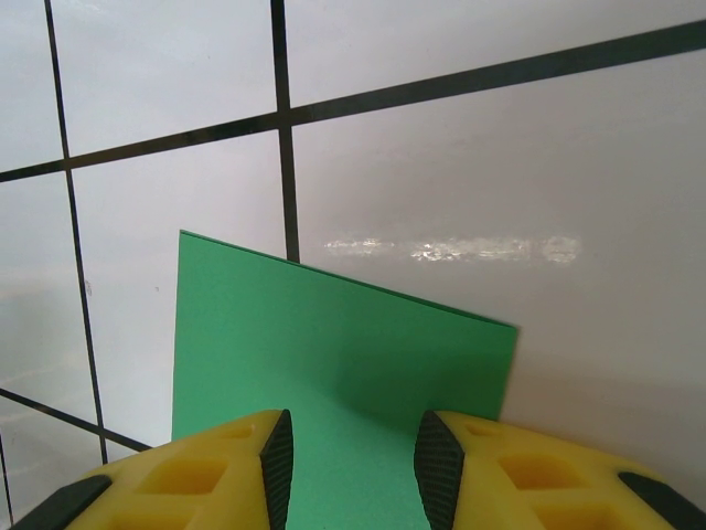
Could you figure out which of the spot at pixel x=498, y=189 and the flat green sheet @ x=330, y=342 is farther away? The flat green sheet @ x=330, y=342, by depth.
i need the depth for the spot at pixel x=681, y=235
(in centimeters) About 6.5 cm.
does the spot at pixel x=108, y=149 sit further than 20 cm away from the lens No
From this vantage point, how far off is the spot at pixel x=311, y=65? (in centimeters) About 9.5 cm.
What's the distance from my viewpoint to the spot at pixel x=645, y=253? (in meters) Maybe 0.068 m.
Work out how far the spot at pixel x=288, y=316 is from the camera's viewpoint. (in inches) It's roughly 4.2 in from the lens.
